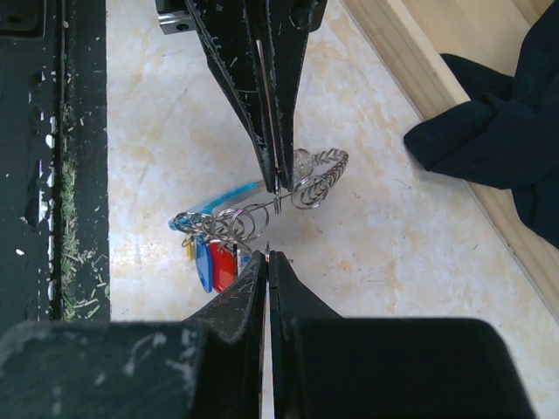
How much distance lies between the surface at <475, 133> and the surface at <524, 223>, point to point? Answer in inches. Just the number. 3.8
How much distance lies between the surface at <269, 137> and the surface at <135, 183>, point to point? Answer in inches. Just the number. 7.6
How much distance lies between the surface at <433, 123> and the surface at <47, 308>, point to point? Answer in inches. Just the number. 14.9
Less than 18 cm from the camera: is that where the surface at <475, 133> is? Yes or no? No
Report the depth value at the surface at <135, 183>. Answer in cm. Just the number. 29.9
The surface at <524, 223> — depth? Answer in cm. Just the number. 31.9
